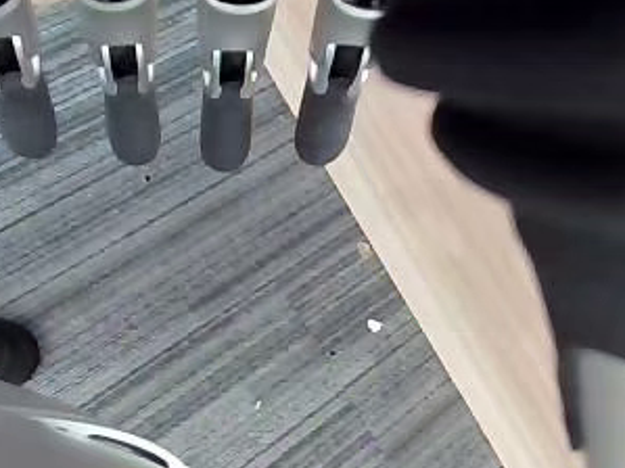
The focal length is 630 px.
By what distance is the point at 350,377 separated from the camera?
0.690m

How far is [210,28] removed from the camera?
0.140 m

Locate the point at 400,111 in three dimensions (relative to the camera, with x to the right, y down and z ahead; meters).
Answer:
(0.091, -0.130, 0.714)

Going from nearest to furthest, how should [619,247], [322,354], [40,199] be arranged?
[619,247] → [40,199] → [322,354]

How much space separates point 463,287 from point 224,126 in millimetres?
576

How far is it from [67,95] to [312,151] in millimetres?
522

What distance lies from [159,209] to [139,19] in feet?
1.673

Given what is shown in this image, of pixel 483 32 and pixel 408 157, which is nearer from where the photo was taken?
pixel 483 32

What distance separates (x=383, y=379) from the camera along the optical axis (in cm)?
70.8

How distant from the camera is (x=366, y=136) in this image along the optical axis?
2.266ft

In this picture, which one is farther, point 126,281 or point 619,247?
point 126,281

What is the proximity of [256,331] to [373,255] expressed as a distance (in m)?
0.167

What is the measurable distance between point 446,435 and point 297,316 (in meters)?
0.219

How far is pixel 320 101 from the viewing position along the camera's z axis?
0.459ft

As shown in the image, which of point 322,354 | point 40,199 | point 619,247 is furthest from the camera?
point 322,354

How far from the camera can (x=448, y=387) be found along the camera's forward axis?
74.4 centimetres

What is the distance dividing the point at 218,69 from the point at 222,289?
19.87 inches

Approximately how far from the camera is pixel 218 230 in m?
0.654

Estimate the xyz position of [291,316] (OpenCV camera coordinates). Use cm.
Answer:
(-2.2, 8.8, 67.3)

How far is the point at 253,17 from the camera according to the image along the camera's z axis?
0.443 feet

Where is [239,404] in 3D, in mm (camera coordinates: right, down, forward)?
(-73, 171, 627)

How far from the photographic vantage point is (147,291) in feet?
1.989

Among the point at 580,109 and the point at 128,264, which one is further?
the point at 128,264
